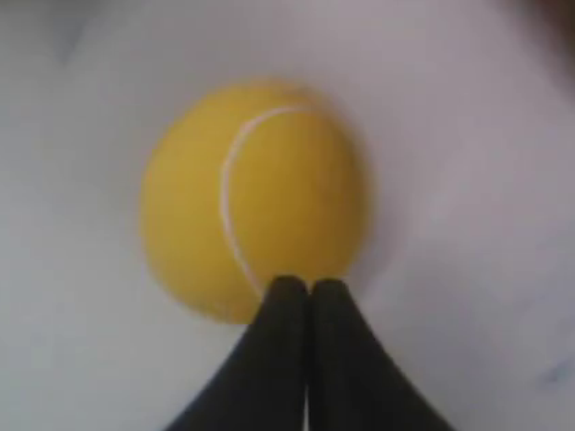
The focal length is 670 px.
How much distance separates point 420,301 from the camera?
22.3 cm

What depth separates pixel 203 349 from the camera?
209 millimetres

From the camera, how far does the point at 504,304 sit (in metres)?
0.23

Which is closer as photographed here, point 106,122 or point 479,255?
point 106,122

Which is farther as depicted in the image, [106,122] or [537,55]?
[537,55]

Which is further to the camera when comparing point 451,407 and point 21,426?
point 451,407

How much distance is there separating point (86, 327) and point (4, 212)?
0.04 metres

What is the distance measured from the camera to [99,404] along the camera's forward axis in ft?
0.67

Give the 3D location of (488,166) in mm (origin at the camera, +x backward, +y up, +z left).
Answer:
(-226, 17, -68)

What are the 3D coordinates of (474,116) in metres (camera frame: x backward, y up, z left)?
(-0.224, 0.033, -0.063)

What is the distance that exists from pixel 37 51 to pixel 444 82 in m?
0.13

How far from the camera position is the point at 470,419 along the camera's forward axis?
22.7 centimetres

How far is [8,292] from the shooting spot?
19.8 cm

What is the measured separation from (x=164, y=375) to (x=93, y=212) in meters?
0.05

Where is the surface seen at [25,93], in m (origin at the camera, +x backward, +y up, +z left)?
(-0.196, 0.035, 0.075)

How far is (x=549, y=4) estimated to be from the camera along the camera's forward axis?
22.4cm

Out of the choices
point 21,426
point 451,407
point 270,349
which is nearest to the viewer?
point 270,349

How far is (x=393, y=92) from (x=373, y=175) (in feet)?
0.09

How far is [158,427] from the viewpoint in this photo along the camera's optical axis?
0.21 meters

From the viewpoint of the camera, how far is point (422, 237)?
22.2 centimetres

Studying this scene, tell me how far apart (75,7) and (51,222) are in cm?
6.3

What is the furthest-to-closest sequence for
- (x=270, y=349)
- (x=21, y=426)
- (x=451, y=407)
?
(x=451, y=407) > (x=21, y=426) > (x=270, y=349)

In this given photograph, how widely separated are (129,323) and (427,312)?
0.312ft
